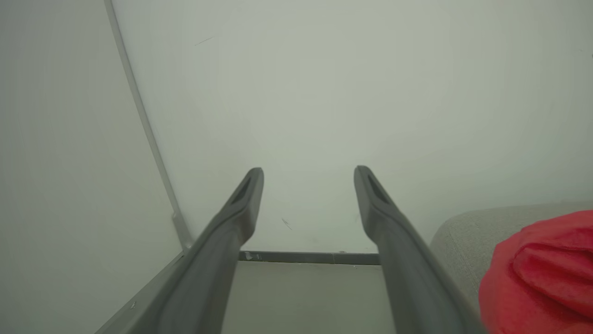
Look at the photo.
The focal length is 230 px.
How much farther off is the surface at (307, 281) than the seat @ (468, 228)? Measure in millimeters. Number only.

435

Estimate how far from the lens the surface at (346, 120) is. Measure in millimeters. Number only.

709

Estimate the distance from the camera to the clothing @ (542, 273). Measure in millimeters. Number only.

217

Between the surface at (124, 150) and the surface at (177, 188), how much farther out is the latter? Measure in millimeters. Number only.

172

